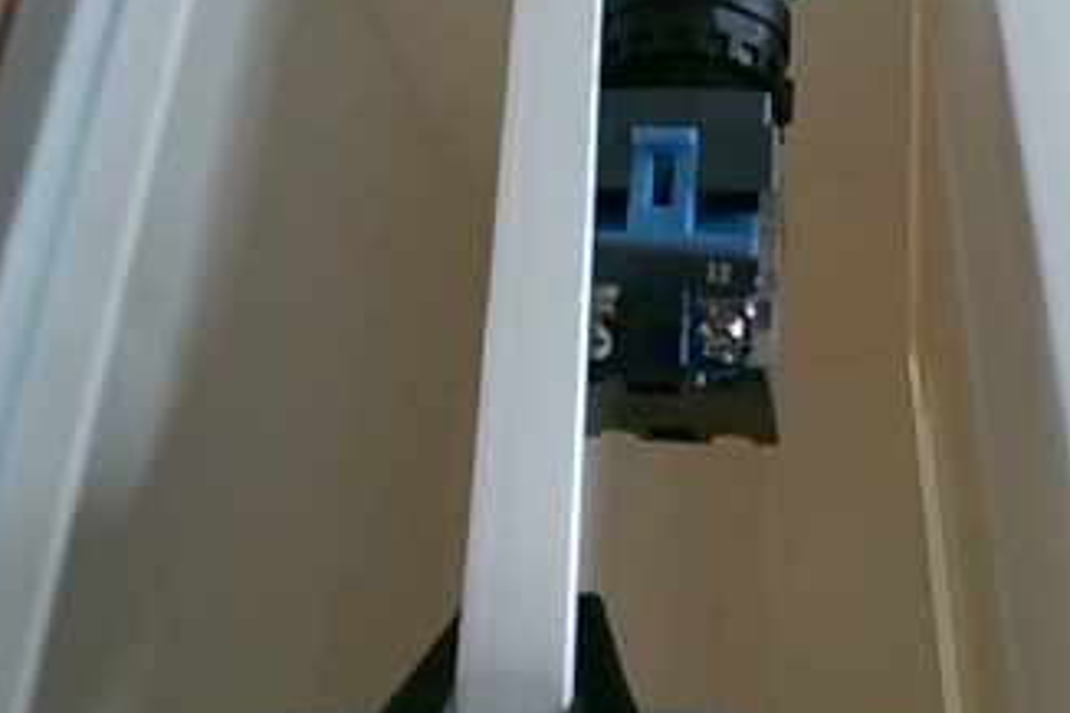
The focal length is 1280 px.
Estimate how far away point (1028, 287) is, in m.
0.155
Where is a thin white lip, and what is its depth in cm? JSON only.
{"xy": [533, 372], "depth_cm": 14.4}
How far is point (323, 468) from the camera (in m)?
0.242
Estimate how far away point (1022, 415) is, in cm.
15.6
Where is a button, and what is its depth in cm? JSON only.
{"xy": [700, 192], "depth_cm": 16.4}
